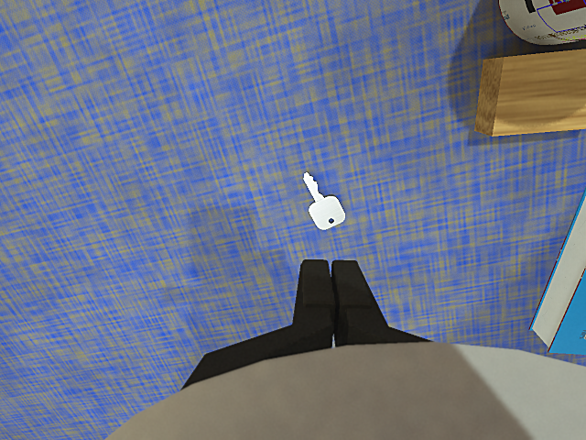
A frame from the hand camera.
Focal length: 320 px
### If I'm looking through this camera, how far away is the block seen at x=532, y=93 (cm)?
Around 17.1 cm

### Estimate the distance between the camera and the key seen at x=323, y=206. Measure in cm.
Around 22.3 cm

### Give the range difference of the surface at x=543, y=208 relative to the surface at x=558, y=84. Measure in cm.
Around 5.0 cm

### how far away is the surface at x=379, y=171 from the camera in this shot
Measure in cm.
Around 21.5 cm

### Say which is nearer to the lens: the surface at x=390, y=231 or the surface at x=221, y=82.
The surface at x=221, y=82

